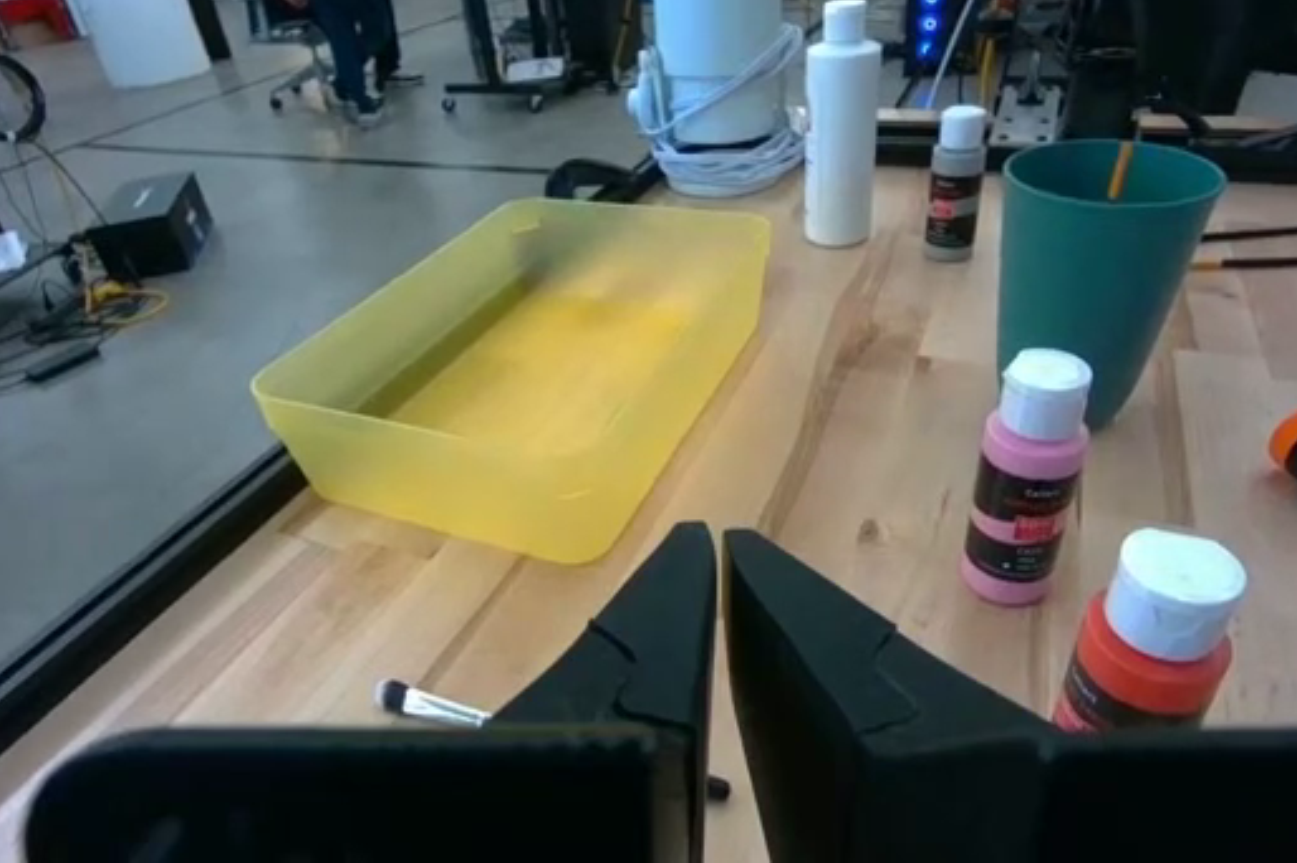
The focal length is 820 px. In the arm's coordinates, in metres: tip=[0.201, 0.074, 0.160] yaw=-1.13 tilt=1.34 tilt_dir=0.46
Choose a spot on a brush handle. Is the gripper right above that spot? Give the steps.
Brush handle: pixel (1121, 162)
Spot straight below the gripper: below the image
Error right in the image ~ 0.205 m
Error up in the image ~ 0.295 m
Image right, in the arm's axes = (cos(yaw), sin(yaw)) = (cos(-1.13), sin(-1.13)) = (0.427, -0.904)
Image up, in the arm's axes = (-sin(yaw), cos(yaw)) = (0.904, 0.427)
Move = error right * image right + error up * image up = 0.205 * (0.427, -0.904) + 0.295 * (0.904, 0.427) = (0.354, -0.059) m
Target = tip + move = (0.201, 0.074) + (0.354, -0.059) = (0.555, 0.015) m
Distance to move = sqrt(0.354**2 + (-0.059)**2) = 0.359 m
Lined up (within 0.02 m)? 0.359 >= 0.02, so no
